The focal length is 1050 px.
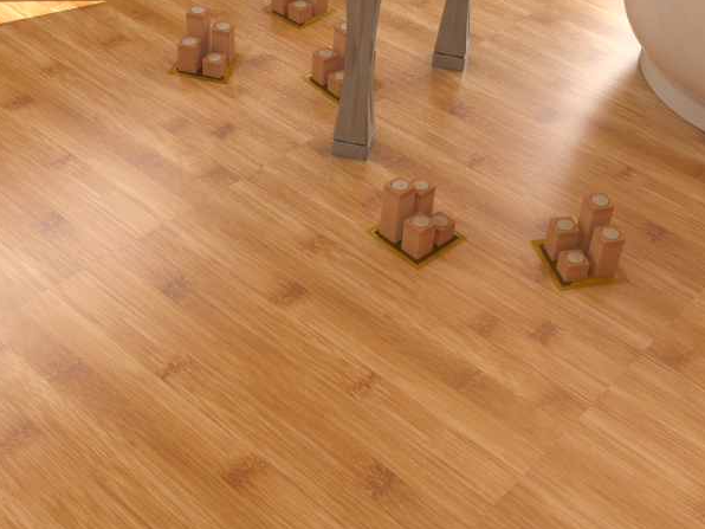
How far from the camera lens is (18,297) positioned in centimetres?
184

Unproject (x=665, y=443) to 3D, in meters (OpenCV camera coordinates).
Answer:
(0.50, 0.28, 1.70)

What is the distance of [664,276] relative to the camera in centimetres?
199

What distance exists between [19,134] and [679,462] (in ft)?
4.74

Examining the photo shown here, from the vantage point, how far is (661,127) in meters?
2.36

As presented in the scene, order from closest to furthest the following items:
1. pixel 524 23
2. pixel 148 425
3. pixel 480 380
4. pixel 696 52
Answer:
pixel 148 425, pixel 480 380, pixel 696 52, pixel 524 23

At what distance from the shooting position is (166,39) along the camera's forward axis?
2.51m

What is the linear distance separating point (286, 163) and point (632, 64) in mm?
956

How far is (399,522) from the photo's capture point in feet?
5.10

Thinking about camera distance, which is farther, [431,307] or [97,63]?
[97,63]

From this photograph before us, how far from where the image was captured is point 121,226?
1998 mm

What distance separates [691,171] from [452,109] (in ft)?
1.76

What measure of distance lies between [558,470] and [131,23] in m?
1.56

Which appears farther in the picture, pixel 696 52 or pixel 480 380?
pixel 696 52

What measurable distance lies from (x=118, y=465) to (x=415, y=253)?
2.23 feet

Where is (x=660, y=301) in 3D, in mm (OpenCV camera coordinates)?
(567, 67, 1939)

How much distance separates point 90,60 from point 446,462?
4.38 ft

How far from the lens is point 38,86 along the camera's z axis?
2.33 meters

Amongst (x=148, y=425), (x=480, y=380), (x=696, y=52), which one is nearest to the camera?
(x=148, y=425)

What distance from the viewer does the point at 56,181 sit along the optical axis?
2.09 m

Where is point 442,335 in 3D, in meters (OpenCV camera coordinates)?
(0.16, 0.12, 1.84)

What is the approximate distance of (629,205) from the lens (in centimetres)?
215
